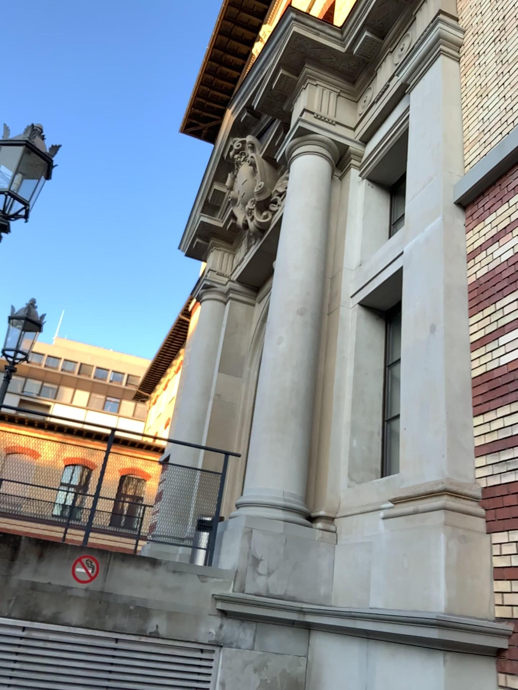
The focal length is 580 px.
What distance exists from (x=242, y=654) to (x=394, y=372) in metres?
2.54

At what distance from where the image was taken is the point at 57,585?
4.18 meters

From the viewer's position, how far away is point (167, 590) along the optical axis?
4.44 m

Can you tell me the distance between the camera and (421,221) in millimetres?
4926

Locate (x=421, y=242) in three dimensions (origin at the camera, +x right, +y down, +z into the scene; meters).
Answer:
(1.36, -0.79, 4.79)

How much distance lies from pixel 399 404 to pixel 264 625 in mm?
2072

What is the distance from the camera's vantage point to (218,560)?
471 centimetres

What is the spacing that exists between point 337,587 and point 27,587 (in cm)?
233

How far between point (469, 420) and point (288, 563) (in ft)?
6.69

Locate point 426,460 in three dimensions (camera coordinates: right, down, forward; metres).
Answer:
(1.15, 0.84, 3.94)

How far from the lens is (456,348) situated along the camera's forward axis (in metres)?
4.17

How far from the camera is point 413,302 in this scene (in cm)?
465

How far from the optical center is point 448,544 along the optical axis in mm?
3506

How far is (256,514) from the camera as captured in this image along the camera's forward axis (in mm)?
4945

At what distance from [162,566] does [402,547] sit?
189cm

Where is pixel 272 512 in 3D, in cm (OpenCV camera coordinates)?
(13, 151, 500)

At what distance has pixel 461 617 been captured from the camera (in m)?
3.29
